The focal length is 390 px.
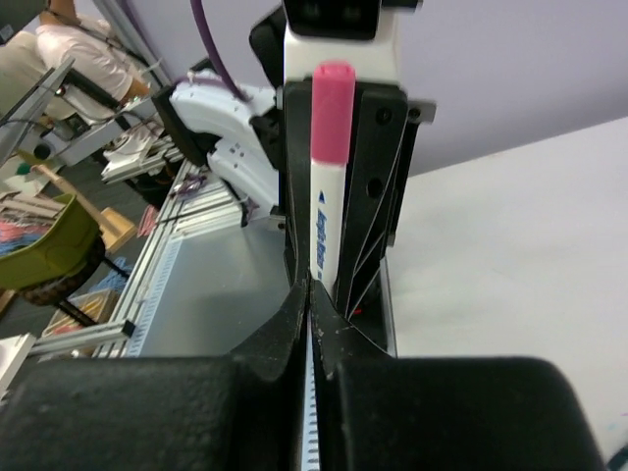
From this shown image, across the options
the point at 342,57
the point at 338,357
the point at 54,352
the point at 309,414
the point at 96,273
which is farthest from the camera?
the point at 96,273

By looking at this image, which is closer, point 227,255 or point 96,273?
point 227,255

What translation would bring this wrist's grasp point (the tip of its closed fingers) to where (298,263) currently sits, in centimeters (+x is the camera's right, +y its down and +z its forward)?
(-0.4, -0.8, 3.1)

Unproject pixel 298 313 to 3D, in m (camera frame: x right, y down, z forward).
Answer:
(-0.004, 0.022, 0.108)

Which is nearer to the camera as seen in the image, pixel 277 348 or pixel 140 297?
pixel 277 348

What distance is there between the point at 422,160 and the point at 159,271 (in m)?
0.614

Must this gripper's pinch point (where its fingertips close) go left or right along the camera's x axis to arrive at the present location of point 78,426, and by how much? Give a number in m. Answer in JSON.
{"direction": "left", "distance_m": 0.018}

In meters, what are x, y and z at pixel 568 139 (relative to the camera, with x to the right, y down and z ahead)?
(0.438, -0.165, 0.649)

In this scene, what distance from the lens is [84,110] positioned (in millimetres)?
1166

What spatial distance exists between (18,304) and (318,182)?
128.71 inches

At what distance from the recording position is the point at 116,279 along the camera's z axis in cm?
216.1

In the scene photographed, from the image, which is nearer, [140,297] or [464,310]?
[464,310]

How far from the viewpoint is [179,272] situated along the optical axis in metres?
0.820

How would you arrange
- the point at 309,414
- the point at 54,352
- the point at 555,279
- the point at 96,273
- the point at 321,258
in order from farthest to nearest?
the point at 96,273 → the point at 54,352 → the point at 555,279 → the point at 321,258 → the point at 309,414

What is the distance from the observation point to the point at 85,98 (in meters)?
1.154

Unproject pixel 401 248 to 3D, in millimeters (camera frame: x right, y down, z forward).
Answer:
(147, 20, 633)

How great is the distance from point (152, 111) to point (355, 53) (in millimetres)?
615

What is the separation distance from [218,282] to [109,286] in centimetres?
169.7

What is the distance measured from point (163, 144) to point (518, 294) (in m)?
1.173

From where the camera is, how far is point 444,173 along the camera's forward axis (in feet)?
2.344

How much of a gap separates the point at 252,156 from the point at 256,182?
0.035 m

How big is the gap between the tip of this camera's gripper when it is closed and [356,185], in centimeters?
5.8

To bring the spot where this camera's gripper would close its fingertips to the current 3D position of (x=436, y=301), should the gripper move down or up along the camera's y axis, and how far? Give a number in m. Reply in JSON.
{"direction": "down", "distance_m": 0.072}

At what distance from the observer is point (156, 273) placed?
0.849 meters

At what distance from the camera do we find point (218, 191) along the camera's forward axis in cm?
98.9

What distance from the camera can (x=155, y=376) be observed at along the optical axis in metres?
0.034

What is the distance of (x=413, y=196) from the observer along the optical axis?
70.4 cm
